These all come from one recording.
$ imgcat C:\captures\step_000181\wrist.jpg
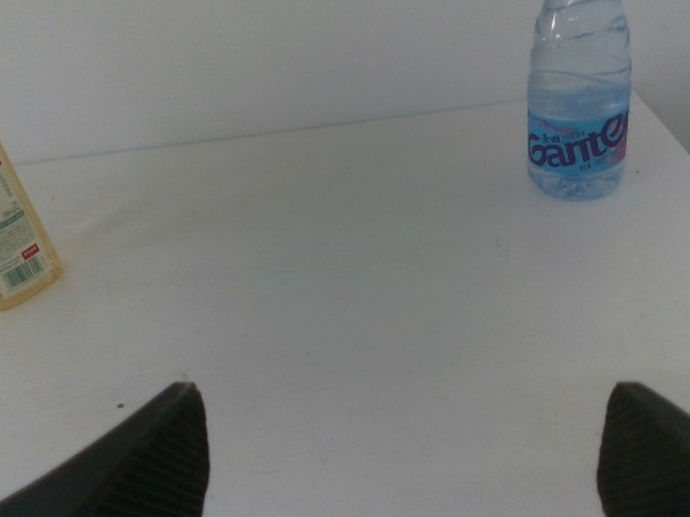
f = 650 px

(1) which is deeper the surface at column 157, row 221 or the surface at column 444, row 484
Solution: The surface at column 157, row 221
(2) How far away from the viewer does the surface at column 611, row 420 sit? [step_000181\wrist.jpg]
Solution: 11.2 cm
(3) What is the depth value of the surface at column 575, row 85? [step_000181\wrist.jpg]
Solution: 40.8 cm
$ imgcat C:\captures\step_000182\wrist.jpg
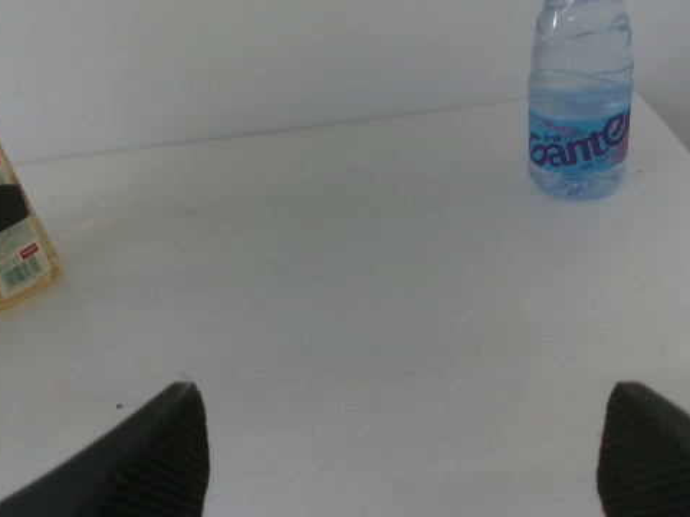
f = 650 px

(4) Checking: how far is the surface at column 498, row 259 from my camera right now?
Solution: 40.3 cm
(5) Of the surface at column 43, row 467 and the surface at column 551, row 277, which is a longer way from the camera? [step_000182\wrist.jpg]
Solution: The surface at column 551, row 277
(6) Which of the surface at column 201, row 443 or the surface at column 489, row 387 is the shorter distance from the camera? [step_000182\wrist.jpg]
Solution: The surface at column 201, row 443
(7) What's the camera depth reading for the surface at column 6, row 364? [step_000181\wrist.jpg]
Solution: 39.1 cm
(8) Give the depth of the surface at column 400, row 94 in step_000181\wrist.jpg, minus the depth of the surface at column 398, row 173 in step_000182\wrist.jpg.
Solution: 9.0 cm
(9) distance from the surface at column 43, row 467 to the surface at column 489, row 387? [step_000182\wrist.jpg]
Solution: 21.9 cm
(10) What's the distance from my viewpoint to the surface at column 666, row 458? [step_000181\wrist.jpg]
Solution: 9.3 cm
